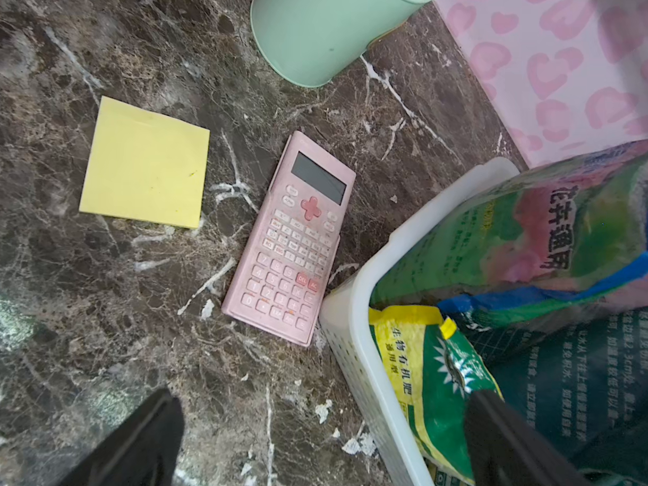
(1) The yellow sticky note: still ahead of the fingertips after they advance 8 cm in the direction they face? Write 1 for yes and 0 for no.
Solution: 1
(2) Is the yellow sticky note located at the right of the gripper, in this picture? Write 1 for yes and 0 for no.
Solution: 0
